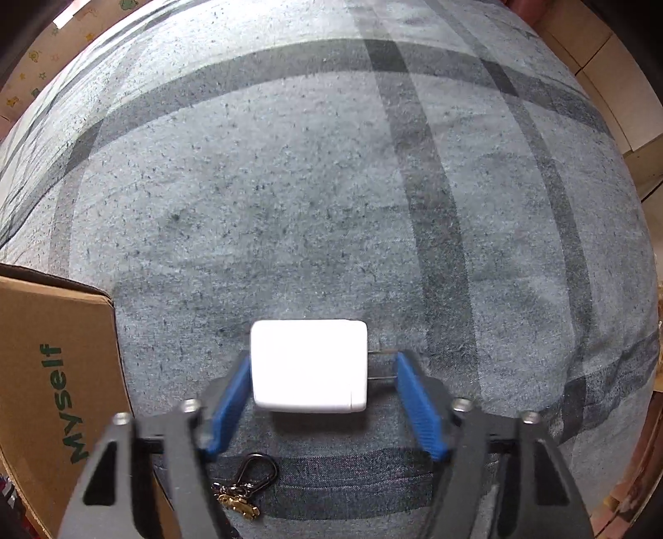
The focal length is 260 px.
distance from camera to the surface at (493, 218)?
0.121 m, roughly.

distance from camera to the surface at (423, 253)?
0.122 m, roughly.

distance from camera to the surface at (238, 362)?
0.104 m, roughly.

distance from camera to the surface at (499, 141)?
0.126 m, roughly.

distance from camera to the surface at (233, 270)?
0.125 m, roughly.

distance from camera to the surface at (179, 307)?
0.125 m, roughly.

